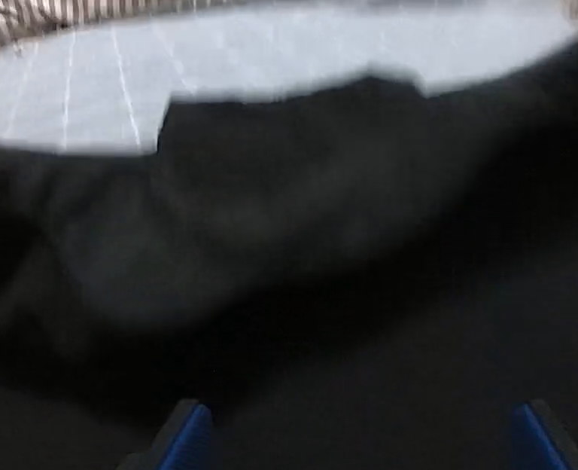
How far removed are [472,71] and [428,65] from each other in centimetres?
6.0

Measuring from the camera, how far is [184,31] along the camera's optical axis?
2.098ft

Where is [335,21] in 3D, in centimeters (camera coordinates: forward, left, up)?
(67.4, -6.1, 33.7)

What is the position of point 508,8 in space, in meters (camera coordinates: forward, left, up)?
(0.792, -0.421, 0.479)

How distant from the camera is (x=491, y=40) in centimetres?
66.8

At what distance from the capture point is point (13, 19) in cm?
62.5

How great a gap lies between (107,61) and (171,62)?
0.348ft

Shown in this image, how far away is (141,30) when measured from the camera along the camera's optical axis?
25.92 inches

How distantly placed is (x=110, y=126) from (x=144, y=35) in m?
0.295

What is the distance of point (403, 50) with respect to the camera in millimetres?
592

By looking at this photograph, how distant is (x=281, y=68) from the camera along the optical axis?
51.8 centimetres

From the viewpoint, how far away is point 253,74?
504 millimetres

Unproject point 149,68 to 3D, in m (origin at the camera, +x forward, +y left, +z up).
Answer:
(0.532, 0.177, 0.207)

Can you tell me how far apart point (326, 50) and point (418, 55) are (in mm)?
126

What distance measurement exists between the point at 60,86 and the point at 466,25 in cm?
64.8

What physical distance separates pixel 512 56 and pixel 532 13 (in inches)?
11.73

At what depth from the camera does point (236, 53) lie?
0.555m

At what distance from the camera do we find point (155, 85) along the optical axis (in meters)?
0.493

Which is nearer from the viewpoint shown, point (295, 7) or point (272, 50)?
point (272, 50)
